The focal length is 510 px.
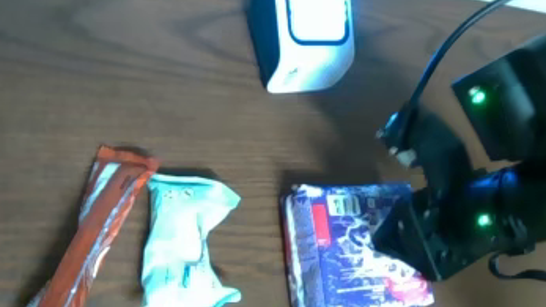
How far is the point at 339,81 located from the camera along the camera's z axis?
58.2 centimetres

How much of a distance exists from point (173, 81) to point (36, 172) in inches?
5.81

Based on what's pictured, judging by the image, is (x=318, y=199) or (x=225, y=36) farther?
(x=225, y=36)

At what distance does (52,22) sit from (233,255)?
0.259 m

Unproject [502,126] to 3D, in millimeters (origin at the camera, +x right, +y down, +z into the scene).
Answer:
(141, -16, 305)

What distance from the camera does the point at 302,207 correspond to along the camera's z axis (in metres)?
0.447

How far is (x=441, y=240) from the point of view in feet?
1.210

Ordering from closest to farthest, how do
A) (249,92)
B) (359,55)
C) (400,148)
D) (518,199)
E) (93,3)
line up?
(518,199) < (400,148) < (93,3) < (249,92) < (359,55)

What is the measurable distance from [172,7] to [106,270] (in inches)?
10.33

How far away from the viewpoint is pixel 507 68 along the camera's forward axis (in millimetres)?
297

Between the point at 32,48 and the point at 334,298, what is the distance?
13.04 inches

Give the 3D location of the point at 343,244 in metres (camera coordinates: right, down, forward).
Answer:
(0.062, 0.080, 0.443)

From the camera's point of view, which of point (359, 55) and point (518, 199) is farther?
point (359, 55)

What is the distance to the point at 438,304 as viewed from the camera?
546 mm

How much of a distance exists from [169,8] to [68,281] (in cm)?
27.9

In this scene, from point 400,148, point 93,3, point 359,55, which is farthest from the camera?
point 359,55

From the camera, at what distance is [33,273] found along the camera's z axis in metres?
0.390

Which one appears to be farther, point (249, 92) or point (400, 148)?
point (249, 92)

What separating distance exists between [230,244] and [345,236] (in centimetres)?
10.4

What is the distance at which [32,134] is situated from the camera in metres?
0.422

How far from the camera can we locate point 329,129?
1.821 ft

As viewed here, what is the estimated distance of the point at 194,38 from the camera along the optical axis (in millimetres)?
517

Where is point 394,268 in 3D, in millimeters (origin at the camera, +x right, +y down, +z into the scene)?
(111, 106, 461)
